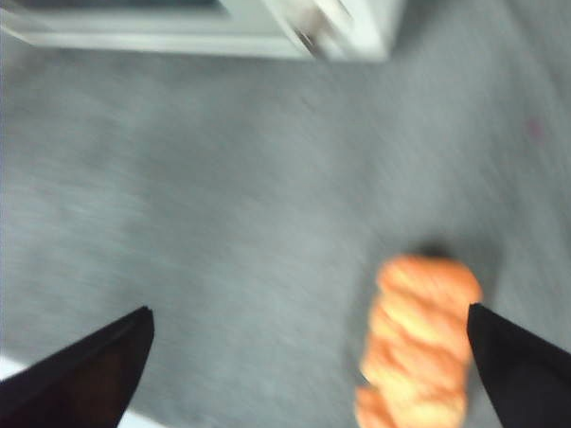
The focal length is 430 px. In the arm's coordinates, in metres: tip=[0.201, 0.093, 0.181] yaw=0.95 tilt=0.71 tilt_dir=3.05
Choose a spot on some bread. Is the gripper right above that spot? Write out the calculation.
Bread: pixel (420, 346)
Going straight down, the gripper lands at: (401, 318)
Error right in the image ≈ 0.010 m
Error up in the image ≈ -0.014 m
Image right, in the arm's axes = (cos(yaw), sin(yaw)) = (cos(0.95), sin(0.95)) = (0.582, 0.813)
Image up, in the arm's axes = (-sin(yaw), cos(yaw)) = (-0.813, 0.582)
Move = error right * image right + error up * image up = 0.010 * (0.582, 0.813) + (-0.014) * (-0.813, 0.582) = (0.017, 0.000) m
Target = tip + move = (0.201, 0.093) + (0.017, 0.000) = (0.218, 0.093) m
Distance to move = sqrt(0.017^2 + 0.000^2) = 0.017 m
Lined up (within 0.02 m)? 0.017 < 0.02, so yes
